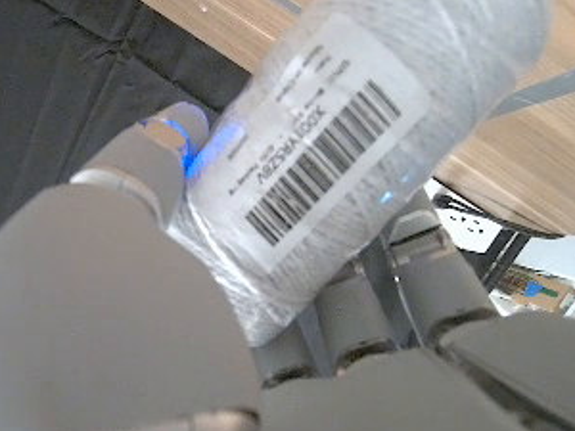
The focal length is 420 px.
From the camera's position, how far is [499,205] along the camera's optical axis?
2.177ft

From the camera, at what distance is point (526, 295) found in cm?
181.7

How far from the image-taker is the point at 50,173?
78.2cm

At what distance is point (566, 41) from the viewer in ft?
1.078

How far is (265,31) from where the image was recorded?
1.795 ft

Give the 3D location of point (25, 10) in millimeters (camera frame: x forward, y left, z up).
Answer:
(750, 491, 358)

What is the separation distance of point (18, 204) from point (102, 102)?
0.869 ft

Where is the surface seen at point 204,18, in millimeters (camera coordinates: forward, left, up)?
(613, 121, 250)

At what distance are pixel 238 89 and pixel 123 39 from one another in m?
0.227

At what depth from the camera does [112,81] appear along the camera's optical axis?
0.774 m

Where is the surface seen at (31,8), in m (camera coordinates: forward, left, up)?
(0.751, 0.478, 0.360)

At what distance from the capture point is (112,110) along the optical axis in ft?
2.558

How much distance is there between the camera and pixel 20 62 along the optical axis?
759 mm

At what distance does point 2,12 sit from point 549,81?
85.5cm

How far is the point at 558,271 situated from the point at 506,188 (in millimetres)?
1310

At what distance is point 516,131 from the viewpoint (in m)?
0.460

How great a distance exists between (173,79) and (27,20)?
30.0 cm

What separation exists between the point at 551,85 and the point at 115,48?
66.6 centimetres
